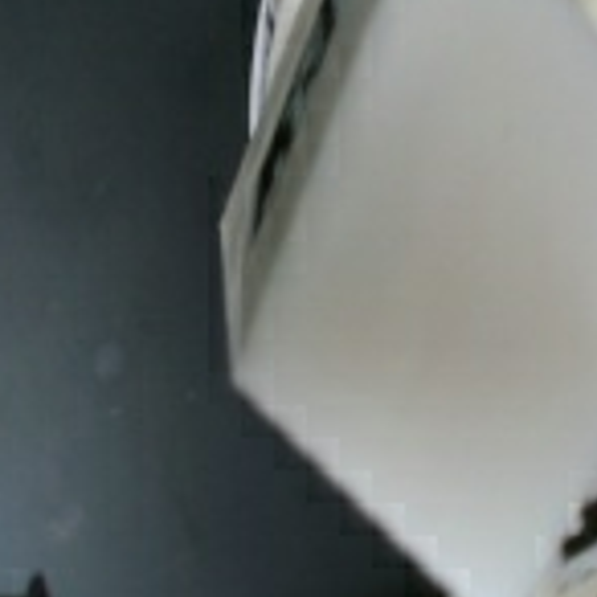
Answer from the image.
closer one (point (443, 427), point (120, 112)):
point (443, 427)
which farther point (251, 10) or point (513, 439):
point (251, 10)
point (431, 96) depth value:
6 cm
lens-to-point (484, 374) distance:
7 cm
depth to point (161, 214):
17 cm
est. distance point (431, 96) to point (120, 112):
11 cm
